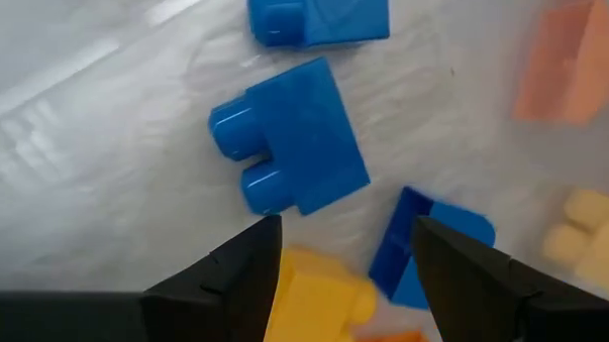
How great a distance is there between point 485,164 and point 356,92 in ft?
0.349

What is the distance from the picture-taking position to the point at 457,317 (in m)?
0.076

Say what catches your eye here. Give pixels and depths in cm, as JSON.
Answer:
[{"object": "yellow block", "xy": [314, 303], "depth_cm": 16.7}, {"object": "blue two-stud block", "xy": [289, 150], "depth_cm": 14.9}]

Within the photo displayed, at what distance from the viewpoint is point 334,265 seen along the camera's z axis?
0.191m

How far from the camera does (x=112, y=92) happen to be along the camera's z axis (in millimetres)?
153

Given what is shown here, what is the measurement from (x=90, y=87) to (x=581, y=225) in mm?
316

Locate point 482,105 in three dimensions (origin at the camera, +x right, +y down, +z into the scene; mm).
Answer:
(113, -42, 207)

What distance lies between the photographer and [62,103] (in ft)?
0.488

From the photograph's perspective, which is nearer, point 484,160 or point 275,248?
point 275,248

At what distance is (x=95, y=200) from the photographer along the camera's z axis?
161mm

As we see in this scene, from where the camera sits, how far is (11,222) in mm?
154

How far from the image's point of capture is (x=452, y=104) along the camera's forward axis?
0.660ft

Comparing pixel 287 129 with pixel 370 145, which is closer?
pixel 287 129

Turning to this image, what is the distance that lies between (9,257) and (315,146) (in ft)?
0.517

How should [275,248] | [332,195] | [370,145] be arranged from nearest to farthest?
1. [275,248]
2. [332,195]
3. [370,145]

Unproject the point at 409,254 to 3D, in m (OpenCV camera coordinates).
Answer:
(0.058, 0.047, 0.181)

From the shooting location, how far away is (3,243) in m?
0.155

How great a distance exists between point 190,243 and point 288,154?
0.078 m
